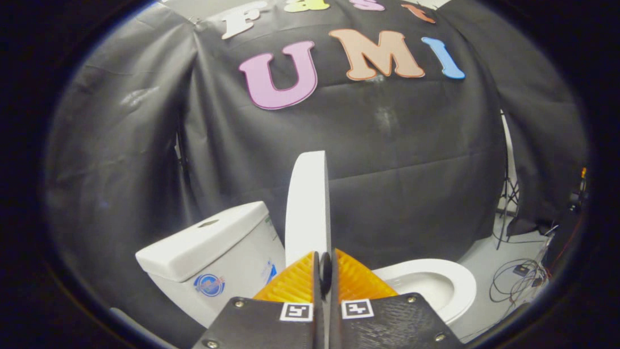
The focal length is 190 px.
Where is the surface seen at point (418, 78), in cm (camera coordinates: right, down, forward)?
(44.3, -47.4, 58.3)

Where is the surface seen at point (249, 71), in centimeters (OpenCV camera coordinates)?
(-26.7, -51.0, 65.7)

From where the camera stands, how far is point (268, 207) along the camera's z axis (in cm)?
68.4

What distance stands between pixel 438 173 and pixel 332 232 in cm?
49.0

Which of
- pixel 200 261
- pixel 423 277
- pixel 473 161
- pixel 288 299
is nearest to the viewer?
pixel 288 299

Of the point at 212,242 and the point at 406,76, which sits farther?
the point at 406,76

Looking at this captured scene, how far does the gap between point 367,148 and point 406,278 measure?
0.494m

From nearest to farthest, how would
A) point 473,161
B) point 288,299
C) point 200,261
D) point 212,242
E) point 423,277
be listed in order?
point 288,299 < point 200,261 < point 212,242 < point 423,277 < point 473,161

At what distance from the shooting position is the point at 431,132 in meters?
0.595

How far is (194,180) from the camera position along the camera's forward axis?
61.8 centimetres

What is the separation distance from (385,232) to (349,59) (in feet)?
2.596

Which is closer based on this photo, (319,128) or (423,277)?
(423,277)

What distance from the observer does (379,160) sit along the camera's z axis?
627 mm

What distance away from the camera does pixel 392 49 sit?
573mm

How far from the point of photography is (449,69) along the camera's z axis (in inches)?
21.85

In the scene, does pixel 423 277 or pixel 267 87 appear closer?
pixel 423 277

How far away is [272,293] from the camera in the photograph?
0.264 feet

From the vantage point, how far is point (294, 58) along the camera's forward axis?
2.052ft

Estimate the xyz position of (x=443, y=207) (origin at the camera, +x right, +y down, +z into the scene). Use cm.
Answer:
(53.7, 15.0, 60.1)

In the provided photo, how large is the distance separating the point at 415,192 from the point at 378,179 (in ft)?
0.519

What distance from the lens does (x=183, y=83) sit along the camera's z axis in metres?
0.581

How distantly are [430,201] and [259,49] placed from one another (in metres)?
1.048

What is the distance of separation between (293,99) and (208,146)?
0.381m
